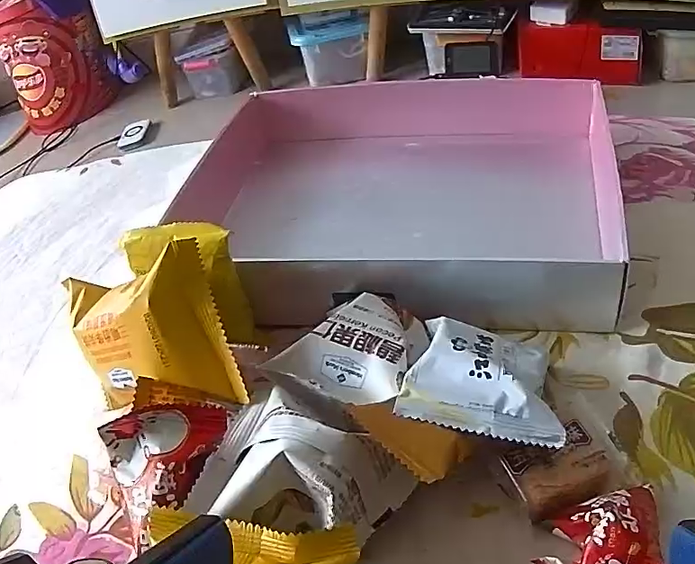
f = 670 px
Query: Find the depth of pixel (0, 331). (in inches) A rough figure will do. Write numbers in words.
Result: Seventeen inches
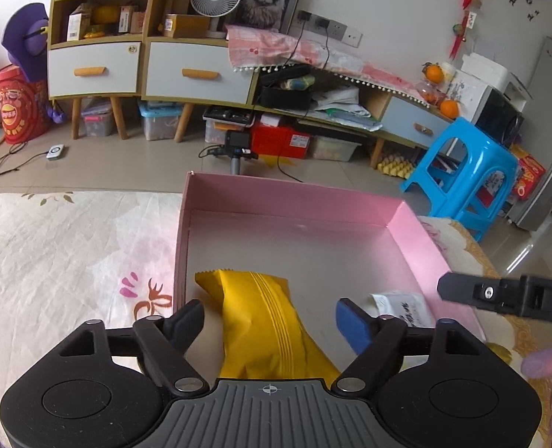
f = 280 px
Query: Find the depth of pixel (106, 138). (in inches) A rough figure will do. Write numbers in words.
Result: Thirty-six inches
